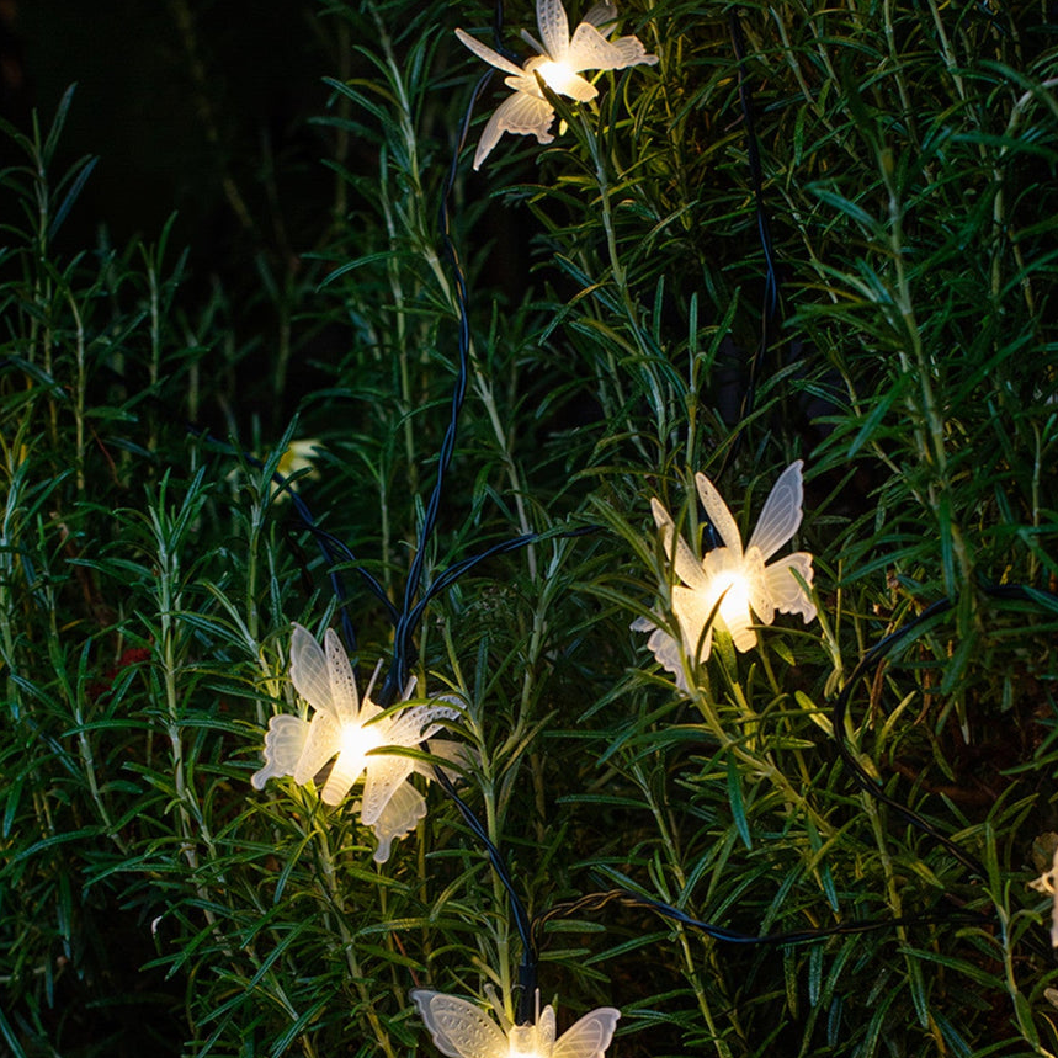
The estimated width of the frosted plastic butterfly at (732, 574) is 94 millimeters.
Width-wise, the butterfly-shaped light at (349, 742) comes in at 91 millimeters.
